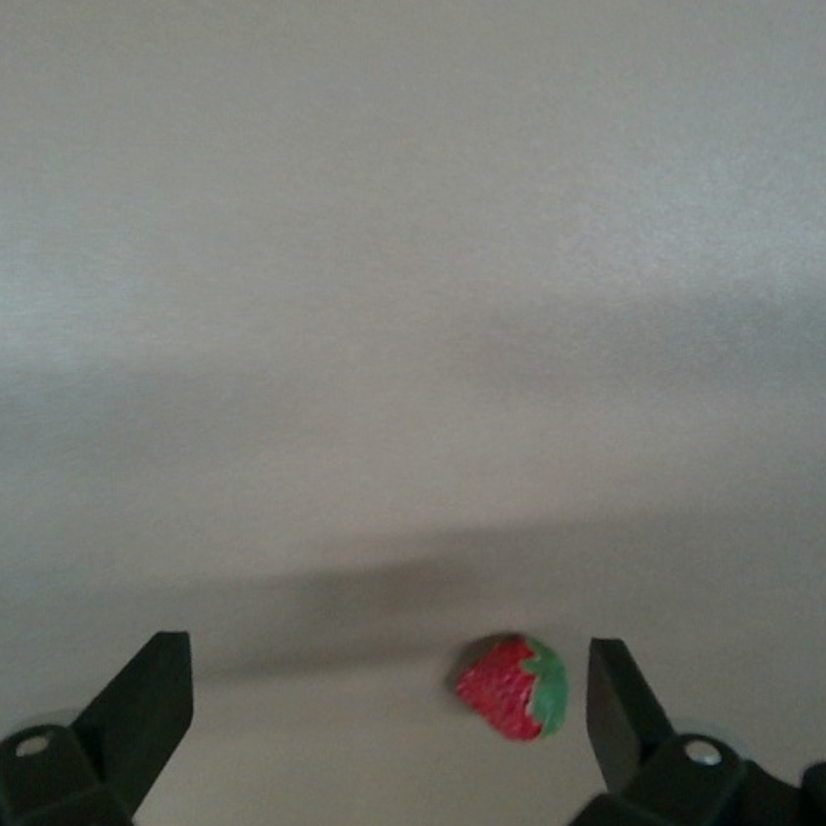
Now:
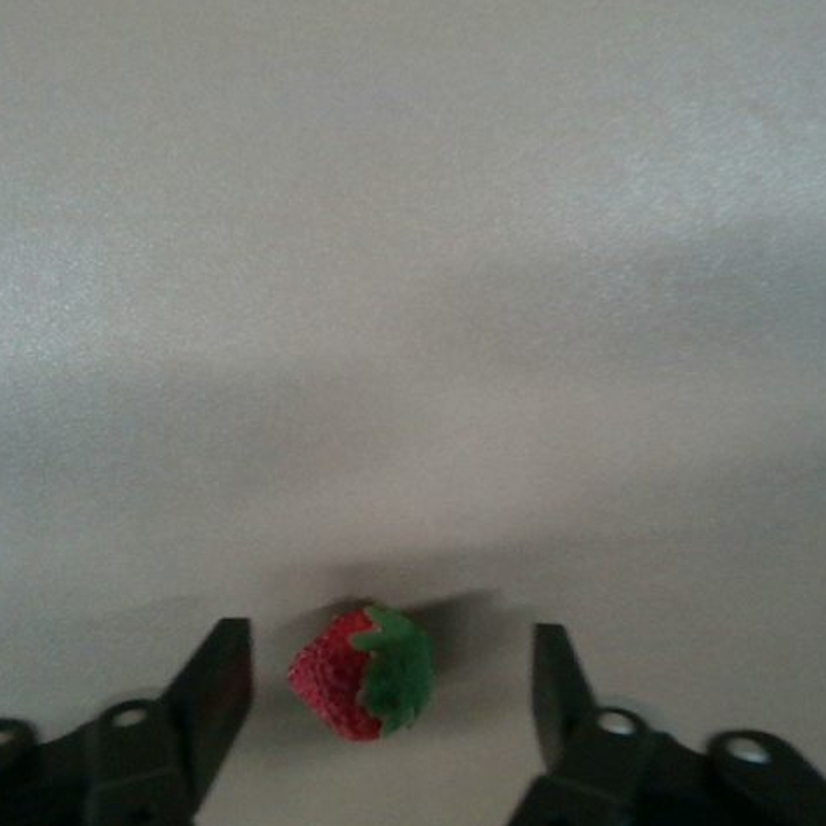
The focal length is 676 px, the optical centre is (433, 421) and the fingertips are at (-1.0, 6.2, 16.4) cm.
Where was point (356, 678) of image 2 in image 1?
[527, 693]
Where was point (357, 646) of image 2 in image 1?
[526, 669]
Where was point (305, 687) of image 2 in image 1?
[477, 698]
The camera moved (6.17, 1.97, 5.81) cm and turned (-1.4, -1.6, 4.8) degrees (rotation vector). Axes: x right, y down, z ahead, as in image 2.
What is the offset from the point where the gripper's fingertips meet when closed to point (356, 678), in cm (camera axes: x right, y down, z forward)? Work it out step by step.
In image 1: (527, 693)
Lens distortion: small
Corrected for the turn = (527, 693) rotated by (1.4, 1.6, -4.8) degrees = (567, 666)
Disparity in x = 567 - 356 = 211 px
Pixels from centre = 567 - 433 = 134 px
Depth = (focal length * move right - pixels from centre * move ahead) / disparity = (676 * 6.17 - 134 * 5.81) / 211 = (4170.92 - 778.54) / 211 = 3392.38 / 211 = 16.1 cm
Right of the camera = (x - centre x) * depth / focal length = (356 - 433) * 16.1 / 676 = -1.8 cm
Down from the camera = (y - centre y) * depth / focal length = (678 - 421) * 16.1 / 676 = 6.1 cm
Offset = (right, down, depth) - fingertips = (-1.8, 6.1, 16.1) - (-1.0, 6.2, 16.4) = (-0.8, -0.1, -0.3) cm
Between the fingers? yes
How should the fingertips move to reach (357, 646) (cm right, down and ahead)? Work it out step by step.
In image 1: (526, 669)
Lens distortion: small
Corrected for the turn = (526, 669) rotated by (1.4, 1.6, -4.8) degrees = (564, 642)
Disparity in x = 564 - 357 = 207 px
Pixels from centre = 564 - 433 = 131 px
Depth = (focal length * move right - pixels from centre * move ahead) / disparity = (676 * 6.17 - 131 * 5.81) / 207 = (4170.92 - 761.11) / 207 = 3409.81 / 207 = 16.5 cm
Right of the camera = (x - centre x) * depth / focal length = (357 - 433) * 16.5 / 676 = -1.9 cm
Down from the camera = (y - centre y) * depth / focal length = (646 - 421) * 16.5 / 676 = 5.5 cm
Offset = (right, down, depth) - fingertips = (-1.9, 5.5, 16.5) - (-1.0, 6.2, 16.4) = (-0.9, -0.7, 0.1) cm
Between the fingers? yes
